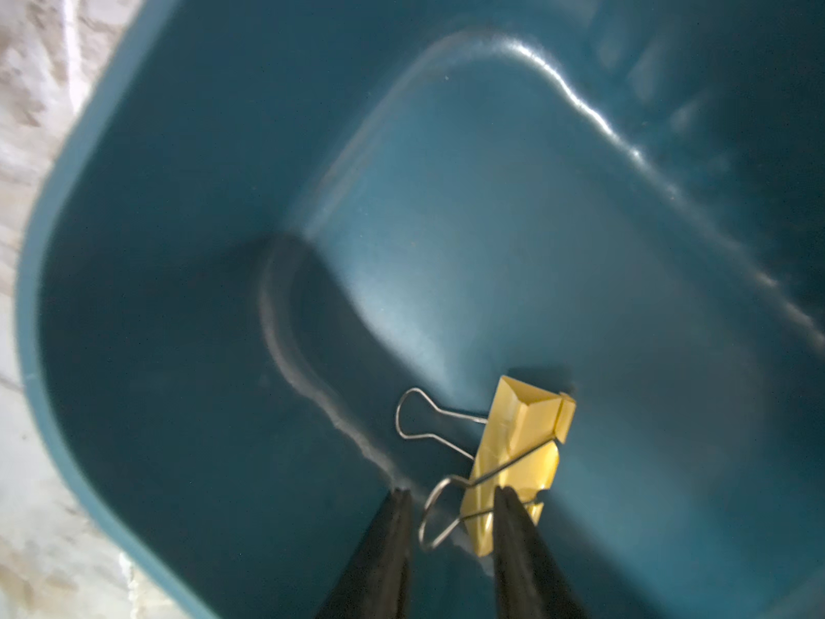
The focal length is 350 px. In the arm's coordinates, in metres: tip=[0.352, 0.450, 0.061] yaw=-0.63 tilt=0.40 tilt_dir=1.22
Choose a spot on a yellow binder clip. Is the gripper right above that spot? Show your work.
Yellow binder clip: at (530, 416)
Going straight down, the gripper lands at: (465, 447)
Gap right in the picture ~ 0.023 m
Gap up in the picture ~ 0.016 m
Picture right, in the arm's axes = (cos(yaw), sin(yaw)) = (cos(-0.63), sin(-0.63)) = (0.808, -0.589)
Picture up, in the arm's axes = (-sin(yaw), cos(yaw)) = (0.589, 0.808)
Move = gap right * picture right + gap up * picture up = 0.023 * (0.808, -0.589) + 0.016 * (0.589, 0.808) = (0.028, -0.001) m
Target = tip + move = (0.352, 0.450) + (0.028, -0.001) = (0.380, 0.449) m
Length of the move = sqrt(0.028**2 + (-0.001)**2) = 0.028 m
Lined up (within 0.02 m)? 0.028 >= 0.02, so no
